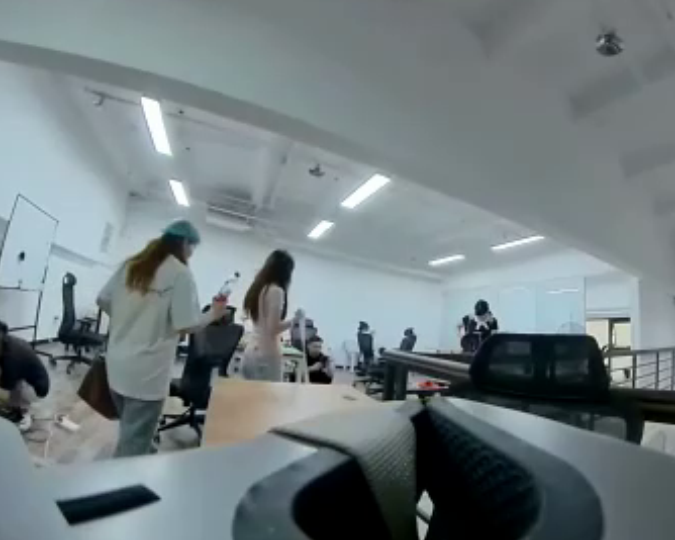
- How far back from the lens is pixel (508, 31)?
- 6.2 ft.
- Distance from camera: which is greater, pixel (304, 187) or pixel (267, 73)?
- Pixel (304, 187).
- What's the camera depth reading for pixel (219, 187)?
- 20.7 ft.
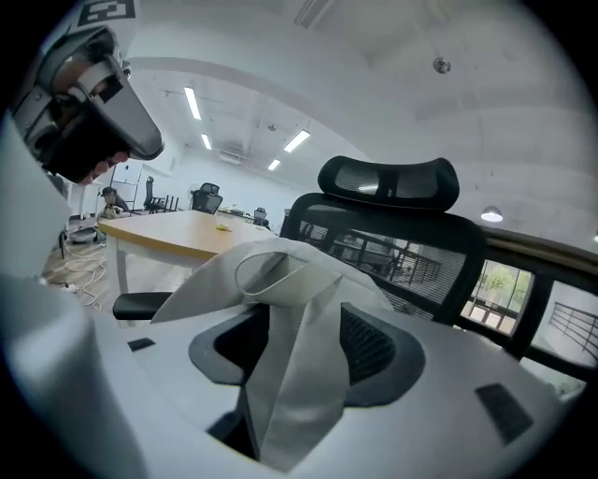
- How far back from the lens is pixel (234, 200)?
- 17.9 ft.
- What's the camera depth reading for pixel (188, 135)?
- 13.6 ft.
